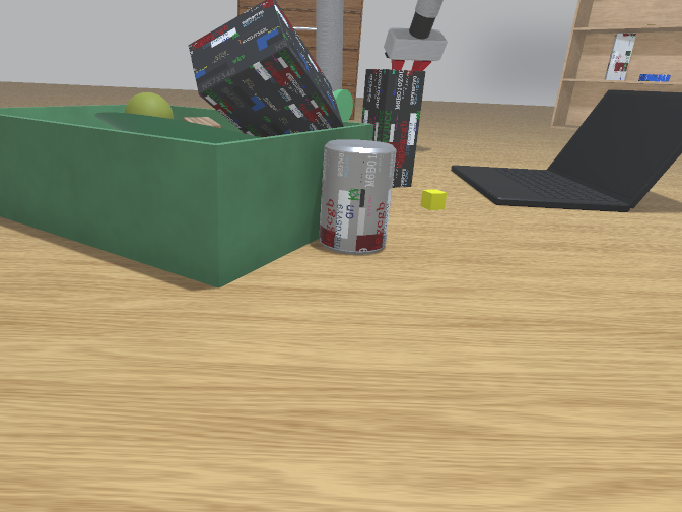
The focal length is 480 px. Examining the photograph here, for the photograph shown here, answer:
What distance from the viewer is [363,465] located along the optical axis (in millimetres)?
229

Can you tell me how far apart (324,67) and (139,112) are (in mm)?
421

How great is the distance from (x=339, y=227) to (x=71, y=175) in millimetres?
273

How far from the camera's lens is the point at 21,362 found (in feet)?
0.916

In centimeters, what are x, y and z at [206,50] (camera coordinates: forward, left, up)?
(46.1, 13.2, 20.2)

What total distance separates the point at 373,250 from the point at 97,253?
27.9 centimetres

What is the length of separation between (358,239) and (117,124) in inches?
11.35

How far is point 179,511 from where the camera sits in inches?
7.66

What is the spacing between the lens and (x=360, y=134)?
0.586m

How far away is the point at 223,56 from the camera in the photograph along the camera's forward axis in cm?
45.2

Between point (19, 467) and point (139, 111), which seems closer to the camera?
point (19, 467)

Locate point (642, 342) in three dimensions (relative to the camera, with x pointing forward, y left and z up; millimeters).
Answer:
(371, -220, -64)

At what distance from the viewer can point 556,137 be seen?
1871 millimetres

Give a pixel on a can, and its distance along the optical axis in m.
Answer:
(356,195), 0.479 m

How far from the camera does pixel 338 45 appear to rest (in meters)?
0.911

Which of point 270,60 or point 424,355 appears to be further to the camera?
point 270,60

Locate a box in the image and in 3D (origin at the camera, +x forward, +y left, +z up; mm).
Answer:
(395,115), at (788, -87, 229)

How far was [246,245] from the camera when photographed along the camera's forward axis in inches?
16.63

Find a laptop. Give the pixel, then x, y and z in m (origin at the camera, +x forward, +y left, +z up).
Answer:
(606, 154), at (0.882, -0.464, 0.178)

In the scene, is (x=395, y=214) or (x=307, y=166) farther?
(x=395, y=214)
